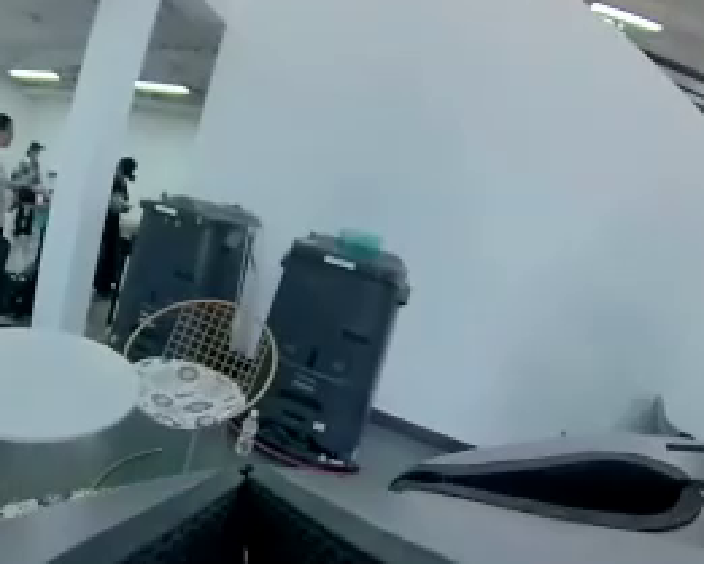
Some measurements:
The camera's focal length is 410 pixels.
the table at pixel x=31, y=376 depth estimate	0.71 m
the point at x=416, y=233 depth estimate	2.76 m
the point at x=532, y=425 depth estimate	2.77 m
